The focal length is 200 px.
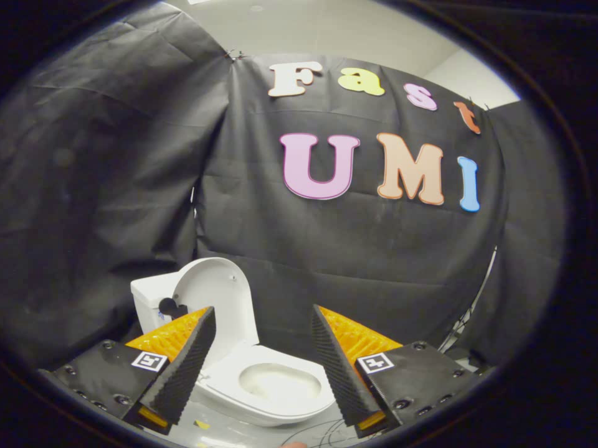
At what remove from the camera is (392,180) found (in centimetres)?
74.2

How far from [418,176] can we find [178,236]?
1006 mm

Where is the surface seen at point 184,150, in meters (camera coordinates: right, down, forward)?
(-0.432, -0.339, 0.657)

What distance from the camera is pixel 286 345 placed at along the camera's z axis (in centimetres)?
80.7

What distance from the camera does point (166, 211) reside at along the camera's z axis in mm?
612

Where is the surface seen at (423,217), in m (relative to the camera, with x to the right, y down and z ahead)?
(0.523, -0.037, 0.741)

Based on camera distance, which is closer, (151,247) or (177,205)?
(151,247)

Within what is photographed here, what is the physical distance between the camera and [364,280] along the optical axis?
0.772 meters

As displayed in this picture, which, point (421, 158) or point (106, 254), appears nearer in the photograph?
point (106, 254)

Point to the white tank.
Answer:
(149,298)

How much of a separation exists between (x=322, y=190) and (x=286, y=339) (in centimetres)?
77.4

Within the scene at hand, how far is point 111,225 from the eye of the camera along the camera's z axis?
414 mm

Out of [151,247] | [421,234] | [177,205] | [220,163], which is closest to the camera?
[151,247]

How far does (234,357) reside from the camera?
1.684ft

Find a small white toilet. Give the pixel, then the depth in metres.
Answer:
(267, 379), 0.467 metres

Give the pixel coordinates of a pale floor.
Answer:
[267,432]

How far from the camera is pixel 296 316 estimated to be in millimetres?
802

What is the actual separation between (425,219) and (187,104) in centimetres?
113.8

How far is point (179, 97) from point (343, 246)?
0.989 m

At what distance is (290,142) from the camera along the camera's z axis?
31.44 inches
